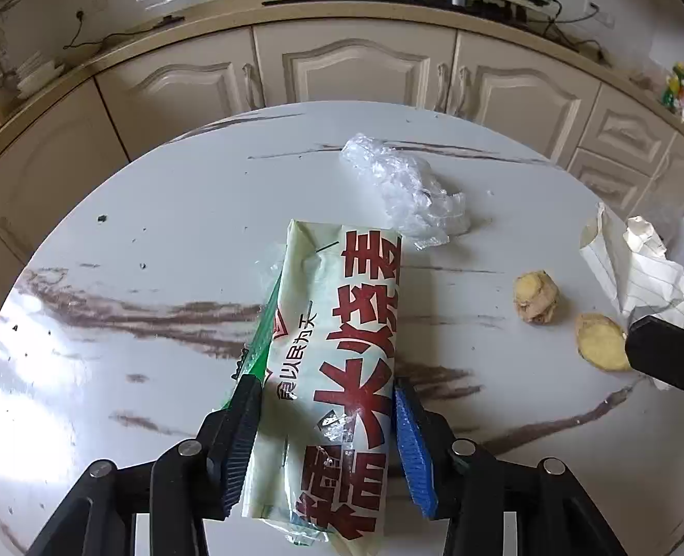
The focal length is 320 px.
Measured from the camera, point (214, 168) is 0.237 m away.
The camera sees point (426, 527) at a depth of 0.106 m.
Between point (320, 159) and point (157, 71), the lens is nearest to point (320, 159).
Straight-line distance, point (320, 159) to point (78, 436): 0.250 m.
